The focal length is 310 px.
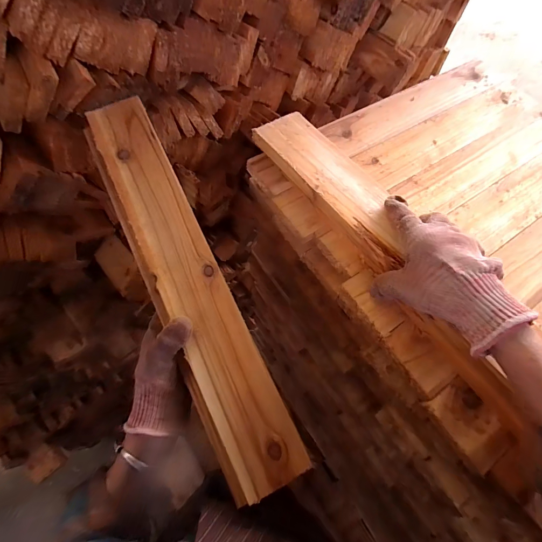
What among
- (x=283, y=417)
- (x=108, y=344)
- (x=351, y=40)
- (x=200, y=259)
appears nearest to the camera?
(x=283, y=417)

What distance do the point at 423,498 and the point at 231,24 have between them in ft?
2.565

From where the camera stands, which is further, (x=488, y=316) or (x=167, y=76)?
(x=167, y=76)

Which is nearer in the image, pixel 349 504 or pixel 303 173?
pixel 303 173

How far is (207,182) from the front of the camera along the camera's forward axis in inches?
27.42

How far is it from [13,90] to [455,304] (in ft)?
1.821

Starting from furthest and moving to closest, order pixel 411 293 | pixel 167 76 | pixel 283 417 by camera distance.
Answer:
pixel 167 76, pixel 283 417, pixel 411 293

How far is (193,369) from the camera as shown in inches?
13.42

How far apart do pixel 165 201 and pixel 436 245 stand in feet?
0.999

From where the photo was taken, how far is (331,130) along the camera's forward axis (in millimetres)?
458

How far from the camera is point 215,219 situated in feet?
2.641

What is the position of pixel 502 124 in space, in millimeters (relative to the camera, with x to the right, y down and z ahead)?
(368, -233, 483)

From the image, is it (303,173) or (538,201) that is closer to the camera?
(303,173)

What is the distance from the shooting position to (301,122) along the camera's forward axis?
0.409 meters

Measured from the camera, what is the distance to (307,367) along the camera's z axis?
651 mm

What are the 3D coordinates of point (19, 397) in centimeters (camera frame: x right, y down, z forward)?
(-63.6, 31.8, 81.3)

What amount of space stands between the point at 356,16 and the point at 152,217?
613 mm

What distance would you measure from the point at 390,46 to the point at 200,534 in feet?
3.065

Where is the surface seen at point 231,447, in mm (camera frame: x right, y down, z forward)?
(-39, 180, 323)

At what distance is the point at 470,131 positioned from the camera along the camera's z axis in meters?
0.474

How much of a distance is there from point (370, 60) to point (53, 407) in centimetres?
126.0

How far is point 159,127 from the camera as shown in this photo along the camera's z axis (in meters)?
0.535

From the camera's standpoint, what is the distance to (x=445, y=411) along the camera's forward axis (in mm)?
300
